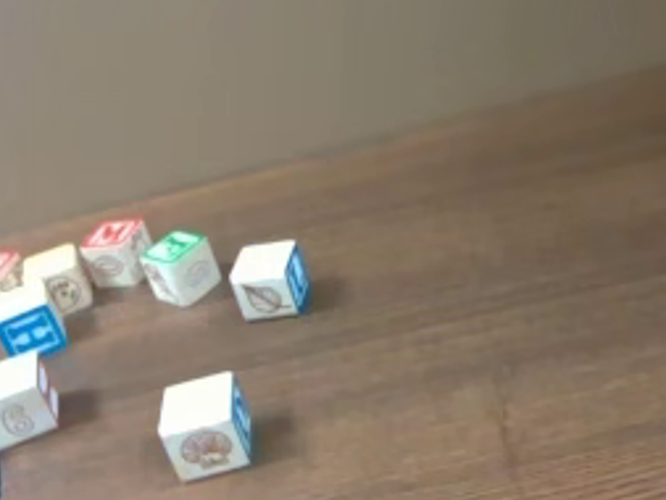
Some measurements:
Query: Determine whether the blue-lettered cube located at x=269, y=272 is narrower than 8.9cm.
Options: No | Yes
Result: Yes
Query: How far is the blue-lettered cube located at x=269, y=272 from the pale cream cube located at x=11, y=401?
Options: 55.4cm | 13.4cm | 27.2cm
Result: 13.4cm
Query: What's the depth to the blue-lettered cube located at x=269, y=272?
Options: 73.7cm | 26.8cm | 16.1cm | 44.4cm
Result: 44.4cm
